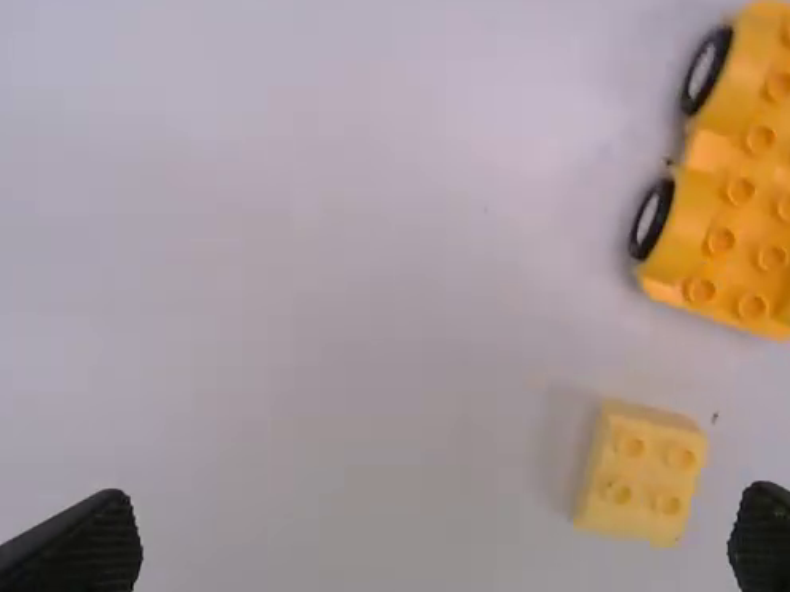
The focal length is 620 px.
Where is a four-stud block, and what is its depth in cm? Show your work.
Pixel: (642, 473)
Edge pixels: (626, 536), (652, 410)
Apparent size = √((652 - 626)² + (536 - 410)²) = 129 px
Physical size ≈ 4.3 cm
Distance from the camera = focal length · physical size / apparent size = 620 · 4.3 / 129 = 20.7 cm
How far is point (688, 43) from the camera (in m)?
0.203
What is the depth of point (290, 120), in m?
0.218
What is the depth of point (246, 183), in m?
0.222
